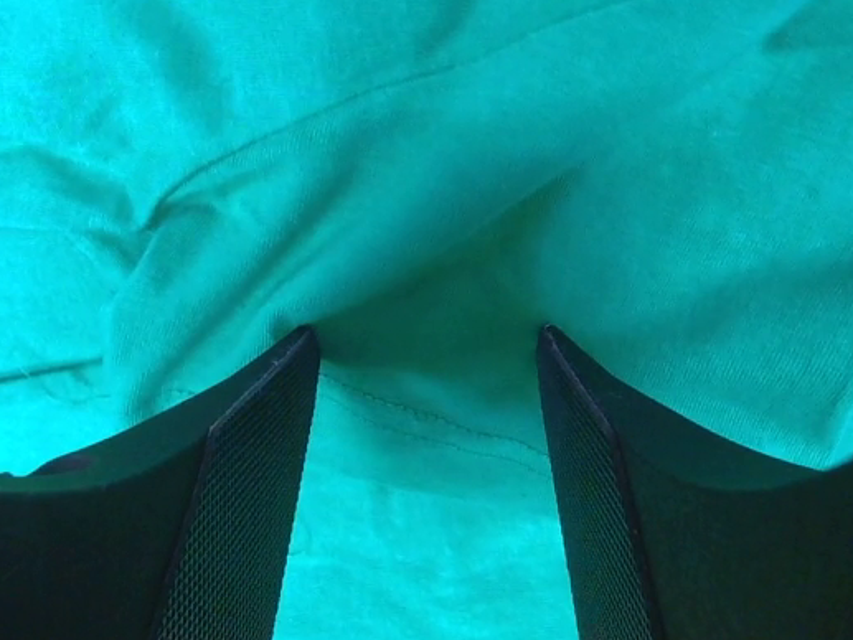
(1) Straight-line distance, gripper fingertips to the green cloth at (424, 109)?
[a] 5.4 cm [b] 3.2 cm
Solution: a
